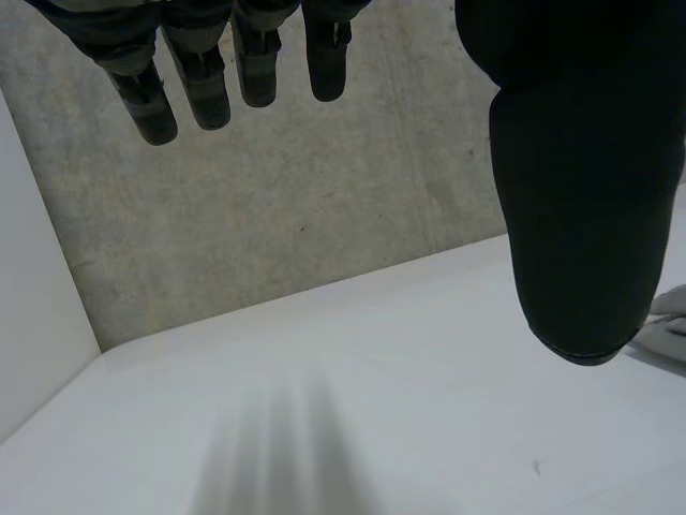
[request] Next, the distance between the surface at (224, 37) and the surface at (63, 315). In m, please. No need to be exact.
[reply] 0.46m.
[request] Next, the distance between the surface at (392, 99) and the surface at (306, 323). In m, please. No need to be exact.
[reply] 0.39m.
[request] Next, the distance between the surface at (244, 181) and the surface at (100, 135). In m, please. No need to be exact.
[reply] 0.22m.
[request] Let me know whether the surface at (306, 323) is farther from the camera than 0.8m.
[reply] No.
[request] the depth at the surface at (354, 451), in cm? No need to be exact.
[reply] 26cm.
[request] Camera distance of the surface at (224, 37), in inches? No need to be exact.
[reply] 24in.
